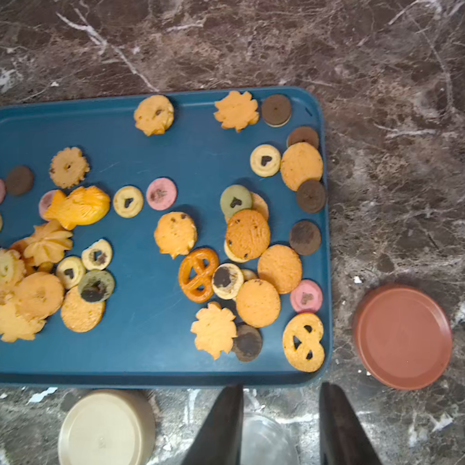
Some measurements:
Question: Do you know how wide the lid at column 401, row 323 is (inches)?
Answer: 3.2in

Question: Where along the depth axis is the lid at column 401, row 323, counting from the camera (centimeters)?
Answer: 26.9cm

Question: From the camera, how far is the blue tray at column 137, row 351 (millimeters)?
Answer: 300mm

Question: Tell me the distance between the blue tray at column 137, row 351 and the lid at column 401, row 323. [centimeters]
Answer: 24.8cm

